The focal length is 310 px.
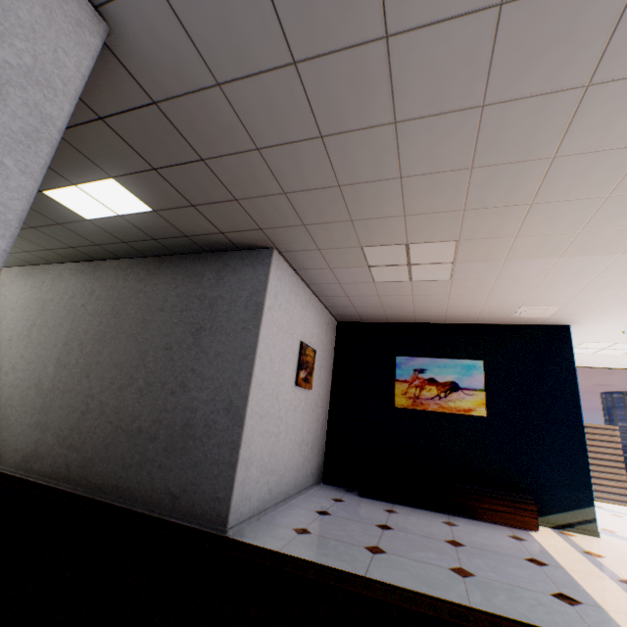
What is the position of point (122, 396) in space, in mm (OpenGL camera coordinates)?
(-2308, -1003, -3797)

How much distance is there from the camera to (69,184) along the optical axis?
304 centimetres

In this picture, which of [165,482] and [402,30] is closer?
[402,30]

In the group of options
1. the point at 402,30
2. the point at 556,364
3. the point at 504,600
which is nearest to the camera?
the point at 402,30

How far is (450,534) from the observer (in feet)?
12.0

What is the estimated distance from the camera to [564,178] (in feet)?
7.52

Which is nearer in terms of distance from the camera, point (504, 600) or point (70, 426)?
point (504, 600)

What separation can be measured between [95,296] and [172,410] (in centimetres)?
232

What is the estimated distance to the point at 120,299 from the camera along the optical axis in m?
4.35

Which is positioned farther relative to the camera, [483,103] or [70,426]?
[70,426]

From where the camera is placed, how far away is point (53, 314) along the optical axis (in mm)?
4715

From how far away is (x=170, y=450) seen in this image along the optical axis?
132 inches

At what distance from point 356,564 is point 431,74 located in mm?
3559

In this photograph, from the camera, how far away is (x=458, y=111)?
1.90m

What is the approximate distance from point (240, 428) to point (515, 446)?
431 centimetres

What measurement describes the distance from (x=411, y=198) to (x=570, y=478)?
480cm

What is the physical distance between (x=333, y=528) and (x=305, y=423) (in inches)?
61.4

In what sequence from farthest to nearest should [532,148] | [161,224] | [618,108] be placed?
[161,224] → [532,148] → [618,108]

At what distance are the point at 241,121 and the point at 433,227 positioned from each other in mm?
1943

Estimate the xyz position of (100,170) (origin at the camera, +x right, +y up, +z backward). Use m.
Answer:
(-1.90, 1.27, -2.79)

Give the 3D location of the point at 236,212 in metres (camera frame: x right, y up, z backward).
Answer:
(-0.77, 1.02, -3.16)

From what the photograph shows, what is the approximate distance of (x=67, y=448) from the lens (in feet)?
12.5

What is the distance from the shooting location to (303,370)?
15.1 feet
